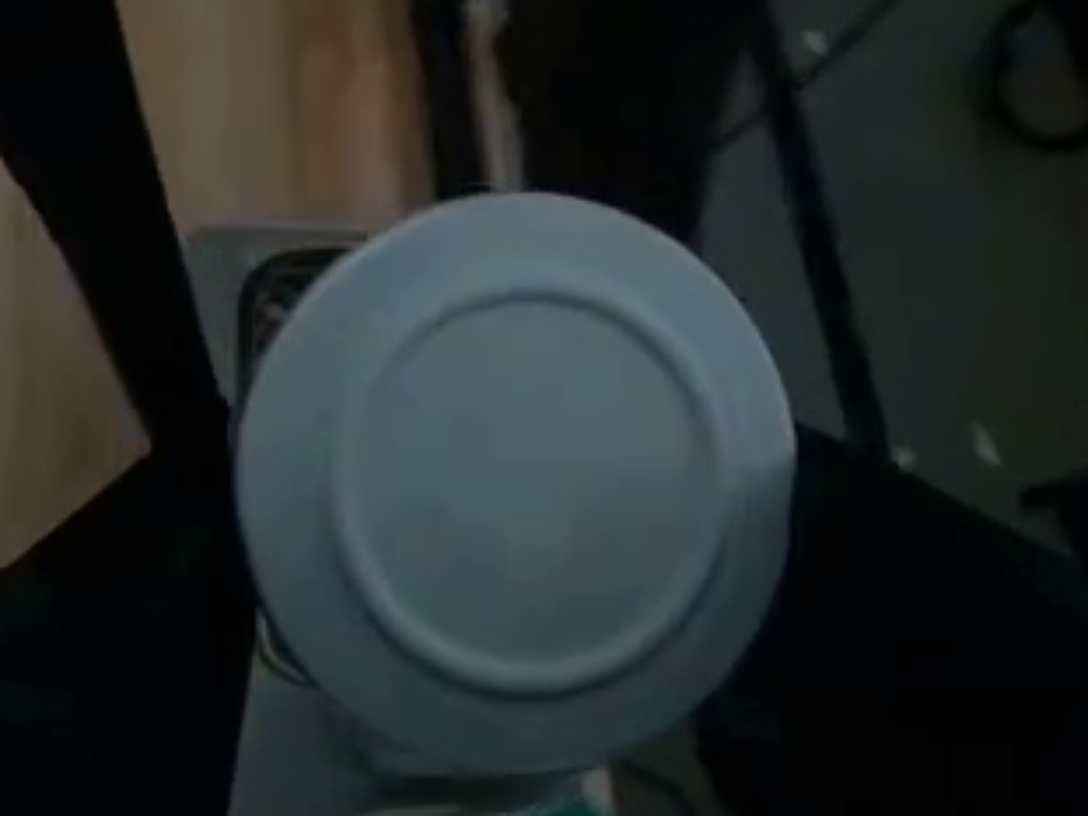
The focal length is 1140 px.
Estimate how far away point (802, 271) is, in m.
1.76
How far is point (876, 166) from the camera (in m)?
1.91
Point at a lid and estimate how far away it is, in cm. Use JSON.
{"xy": [516, 425], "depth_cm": 9.2}
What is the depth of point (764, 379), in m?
0.10
